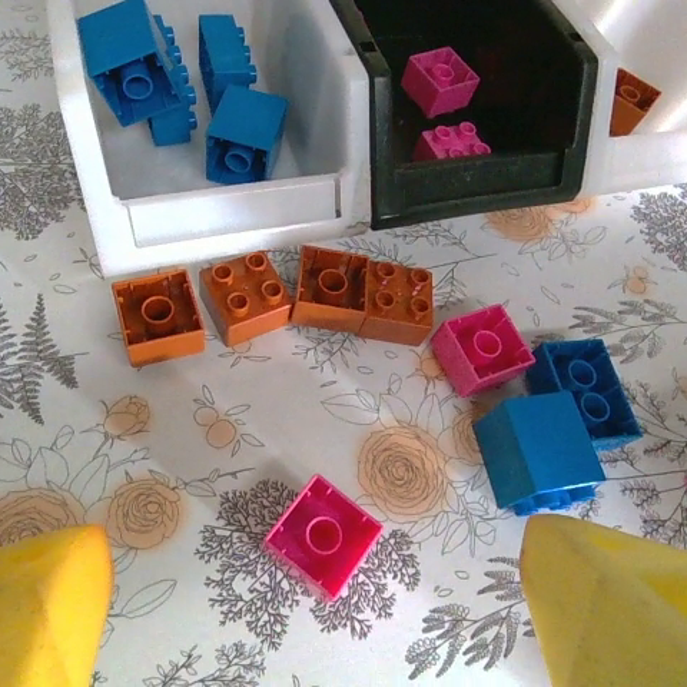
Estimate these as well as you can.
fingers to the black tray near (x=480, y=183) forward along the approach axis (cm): 21.0
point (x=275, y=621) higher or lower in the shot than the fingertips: lower
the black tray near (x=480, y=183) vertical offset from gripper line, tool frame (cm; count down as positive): -2.4
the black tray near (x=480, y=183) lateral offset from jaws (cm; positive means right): 8.3
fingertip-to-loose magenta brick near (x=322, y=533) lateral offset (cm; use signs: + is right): 0.4
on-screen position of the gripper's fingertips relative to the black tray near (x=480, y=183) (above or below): below
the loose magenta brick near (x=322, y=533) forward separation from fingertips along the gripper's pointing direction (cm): 8.1
